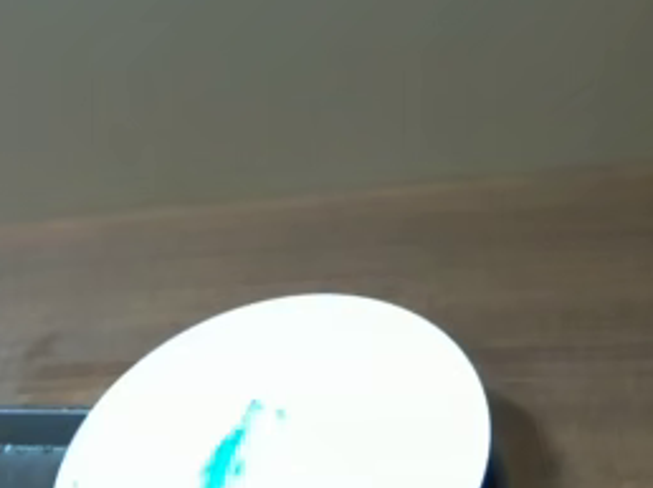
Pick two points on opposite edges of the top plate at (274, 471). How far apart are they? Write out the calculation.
Actual size ~ 17.6 cm
Edges: (59, 475), (482, 475)
Size in the image = 482 - 59 = 423 px
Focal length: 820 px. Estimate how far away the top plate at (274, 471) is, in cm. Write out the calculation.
Depth = focal length * actual size / size in the image = 820 * 17.6 / 423 = 34.1 cm
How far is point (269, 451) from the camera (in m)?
0.362
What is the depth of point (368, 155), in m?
0.627
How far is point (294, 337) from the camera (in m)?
0.400
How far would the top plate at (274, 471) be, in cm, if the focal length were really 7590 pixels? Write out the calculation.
Depth = focal length * actual size / size in the image = 7590 * 17.6 / 423 = 315.8 cm
